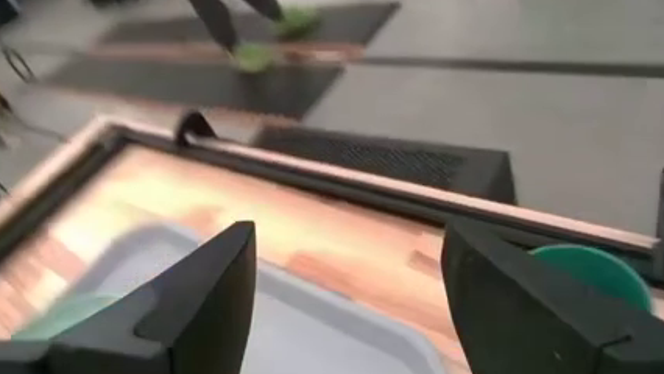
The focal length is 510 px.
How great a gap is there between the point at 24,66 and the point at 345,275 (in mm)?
5293

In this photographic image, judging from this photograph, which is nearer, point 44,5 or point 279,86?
point 279,86

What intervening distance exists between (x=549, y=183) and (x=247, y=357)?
140.8cm

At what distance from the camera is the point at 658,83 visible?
1795mm

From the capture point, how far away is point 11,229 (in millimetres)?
735

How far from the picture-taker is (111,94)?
3532 mm

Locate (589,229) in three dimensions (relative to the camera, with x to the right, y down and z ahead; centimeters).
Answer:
(20.8, 3.4, 42.3)

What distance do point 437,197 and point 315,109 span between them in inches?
78.36

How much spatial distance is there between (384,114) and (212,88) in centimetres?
130.5

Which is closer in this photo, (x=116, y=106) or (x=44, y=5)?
(x=116, y=106)

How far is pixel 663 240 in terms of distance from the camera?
1.229 ft

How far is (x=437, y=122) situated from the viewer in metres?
2.06

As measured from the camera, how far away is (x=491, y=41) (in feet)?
7.77

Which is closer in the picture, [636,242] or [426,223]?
[636,242]

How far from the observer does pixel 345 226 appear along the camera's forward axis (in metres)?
0.54

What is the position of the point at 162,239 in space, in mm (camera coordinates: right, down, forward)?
(-206, 63, 610)

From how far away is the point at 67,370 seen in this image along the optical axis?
0.04 m
